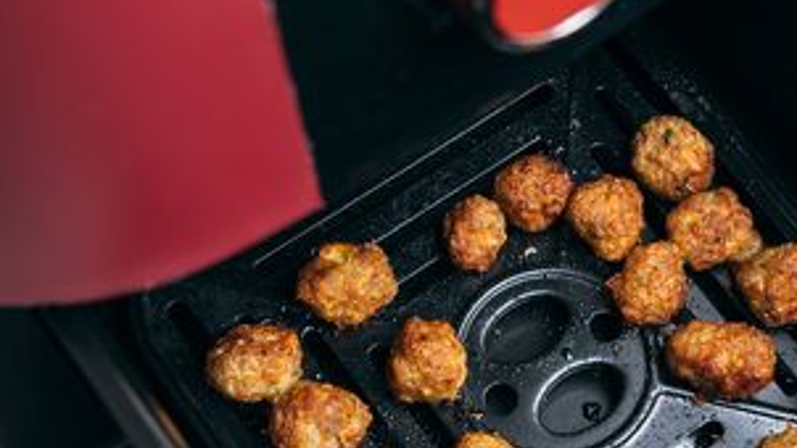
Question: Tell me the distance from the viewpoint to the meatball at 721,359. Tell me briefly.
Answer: Roughly 68 cm.

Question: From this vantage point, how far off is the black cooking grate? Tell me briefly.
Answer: Roughly 69 cm from the viewpoint.

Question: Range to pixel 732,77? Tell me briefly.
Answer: 73 cm from the camera.

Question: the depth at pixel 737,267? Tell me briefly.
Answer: I'd estimate 71 cm.

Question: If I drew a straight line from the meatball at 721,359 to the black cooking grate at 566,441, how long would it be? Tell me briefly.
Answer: 6 cm or so.

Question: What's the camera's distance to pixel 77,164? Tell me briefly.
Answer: About 51 cm.

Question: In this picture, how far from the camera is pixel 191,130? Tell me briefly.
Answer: Pixel 191,130 sits about 52 cm away.

